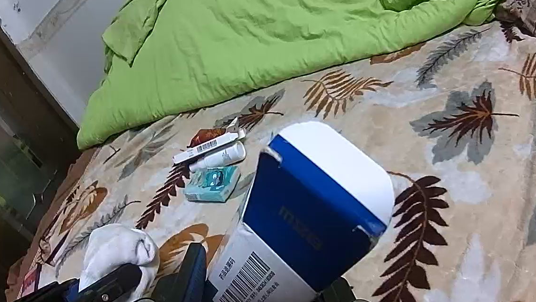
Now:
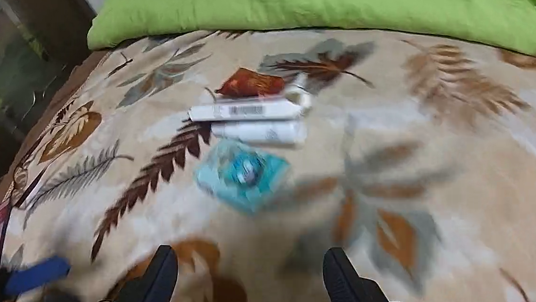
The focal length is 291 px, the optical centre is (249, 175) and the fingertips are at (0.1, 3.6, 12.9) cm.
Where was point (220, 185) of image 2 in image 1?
[201, 191]
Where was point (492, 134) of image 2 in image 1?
[360, 108]
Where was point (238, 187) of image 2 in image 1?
[211, 187]
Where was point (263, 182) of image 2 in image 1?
[225, 181]
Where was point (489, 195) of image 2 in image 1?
[366, 138]
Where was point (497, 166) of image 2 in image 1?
[368, 122]
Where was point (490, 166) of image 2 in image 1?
[363, 124]
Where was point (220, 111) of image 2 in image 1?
[192, 152]
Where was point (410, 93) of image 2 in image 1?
[308, 109]
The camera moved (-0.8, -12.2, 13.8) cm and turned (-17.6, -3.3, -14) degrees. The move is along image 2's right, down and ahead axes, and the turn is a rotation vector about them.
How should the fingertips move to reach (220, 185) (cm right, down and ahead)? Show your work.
Same point in image 1: (201, 191)
Lens distortion: small
With the camera's turn undone = (201, 191) rotated by (17.6, 3.3, 14) degrees = (225, 91)
Disparity in y = 91 − 185 = -94 px
Pixels from centre = 91 − 175 = -84 px
Depth = (focal length × move down − pixels from centre × move ahead) ÷ disparity = (291 × (-12.2) − (-84) × 13.8) ÷ (-94) = (-3550.2 − (-1159.2)) ÷ (-94) = -2391 ÷ (-94) = 25.4 cm
Right of the camera = (x − centre x) × depth ÷ focal length = (220 − 249) × 25.4 ÷ 291 = -2.5 cm
Down from the camera = (y − centre y) × depth ÷ focal length = (185 − 175) × 25.4 ÷ 291 = 0.9 cm
From the fingertips = (right, down, depth) − fingertips = (-2.5, 0.9, 25.4) − (0.1, 3.6, 12.9) = (-2.6, -2.7, 12.5) cm
Between the fingers? no
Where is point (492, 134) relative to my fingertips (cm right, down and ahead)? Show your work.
Same point in image 1: (360, 108)
Lens distortion: too large to triangulate
Depth by eye ≈ 18.6 cm
Right of the camera ≈ 21.2 cm
Down from the camera ≈ -3.6 cm
From the fingertips = (right, down, depth) − fingertips = (21.2, -3.6, 18.6) − (0.1, 3.6, 12.9) = (21.1, -7.2, 5.7) cm
Between the fingers? no
